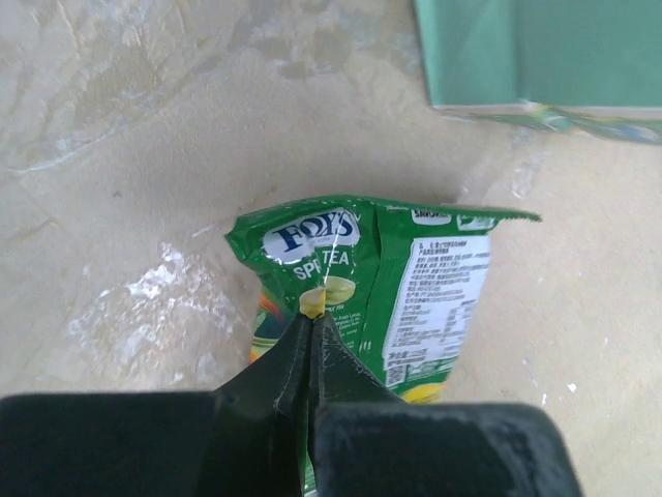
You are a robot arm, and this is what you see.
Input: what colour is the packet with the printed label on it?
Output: mostly green
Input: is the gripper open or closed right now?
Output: It looks closed, with the fingers together.
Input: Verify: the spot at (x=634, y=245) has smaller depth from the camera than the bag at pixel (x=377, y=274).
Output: No
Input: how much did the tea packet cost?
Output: can't tell from the photo
